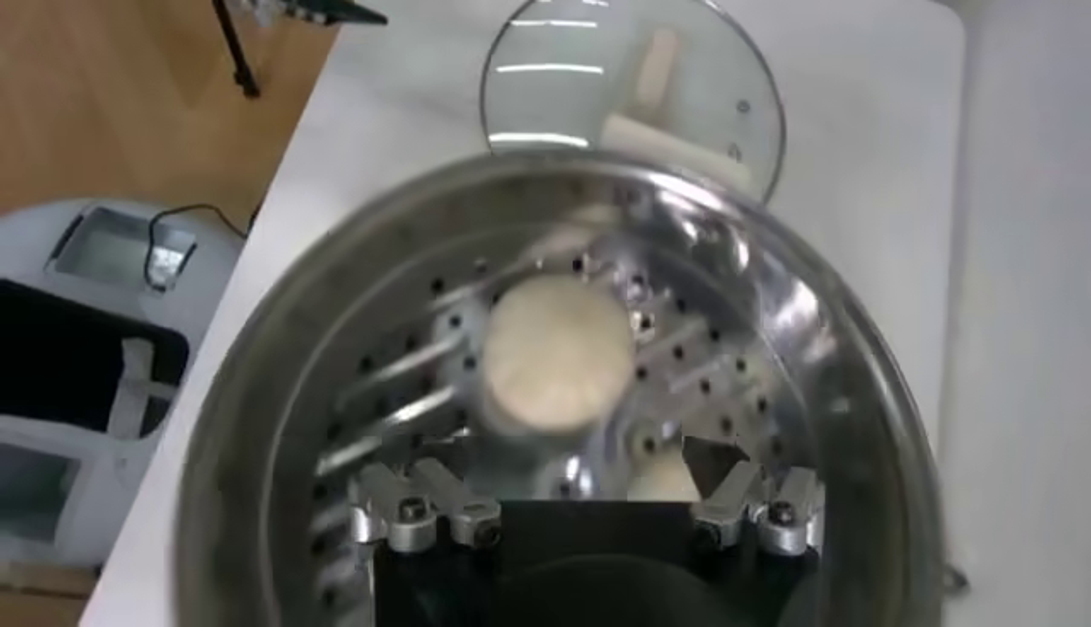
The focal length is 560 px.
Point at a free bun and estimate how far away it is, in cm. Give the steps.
Location: (556, 353)
Edges: (559, 276), (559, 431)
Apparent size = 431 - 276 = 155 px
Physical size ~ 7.5 cm
Depth = focal length * physical size / apparent size = 560 * 7.5 / 155 = 27.1 cm
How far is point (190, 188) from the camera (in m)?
1.154
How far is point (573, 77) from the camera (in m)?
0.510
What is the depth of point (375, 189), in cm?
46.3
